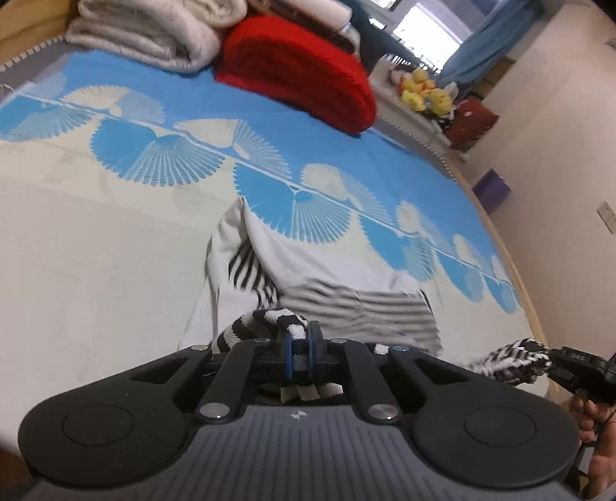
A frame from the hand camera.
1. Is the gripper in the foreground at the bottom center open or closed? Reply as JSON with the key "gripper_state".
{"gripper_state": "closed"}
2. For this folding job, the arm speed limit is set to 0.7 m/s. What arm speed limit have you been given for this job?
My arm speed limit for this job is 0.7 m/s.
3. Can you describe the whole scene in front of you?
I'm looking down at a bed with a pale sheet that has a band of blue with fan-like patterns. A grey garment and some black-and-white striped fabric lie on it near my gripper, and folded bedding, including something red, is piled at the far end. Another gripper is at the right edge, with some patterned fabric at its tip.
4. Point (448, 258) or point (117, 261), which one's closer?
Point (117, 261)
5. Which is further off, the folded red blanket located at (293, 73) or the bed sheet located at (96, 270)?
The folded red blanket
